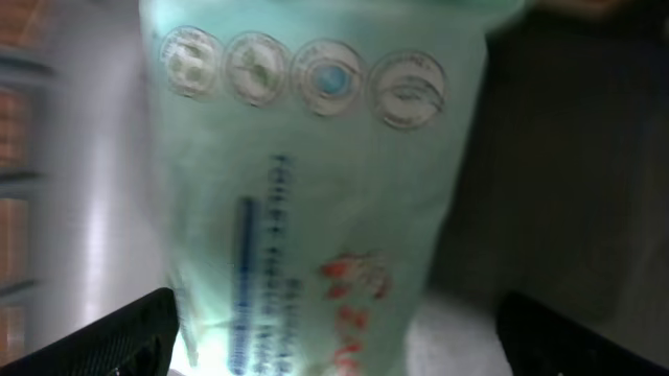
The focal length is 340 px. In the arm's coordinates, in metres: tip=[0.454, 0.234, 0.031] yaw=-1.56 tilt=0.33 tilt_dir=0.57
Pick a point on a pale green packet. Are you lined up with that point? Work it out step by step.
Pale green packet: pixel (296, 173)
Going straight down, the gripper lands at: (333, 307)
Offset right in the picture ~ -0.007 m
Offset up in the picture ~ 0.039 m
Picture right, in the arm's axes = (cos(yaw), sin(yaw)) = (cos(-1.56), sin(-1.56)) = (0.011, -1.000)
Picture up, in the arm's axes = (-sin(yaw), cos(yaw)) = (1.000, 0.011)
Move = offset right * picture right + offset up * picture up = -0.007 * (0.011, -1.000) + 0.039 * (1.000, 0.011) = (0.039, 0.007) m
Goal = tip + move = (0.454, 0.234) + (0.039, 0.007) = (0.493, 0.241) m
Length of the move = sqrt(0.039**2 + 0.007**2) = 0.040 m
Lined up (within 0.02 m)? 0.040 >= 0.02, so no
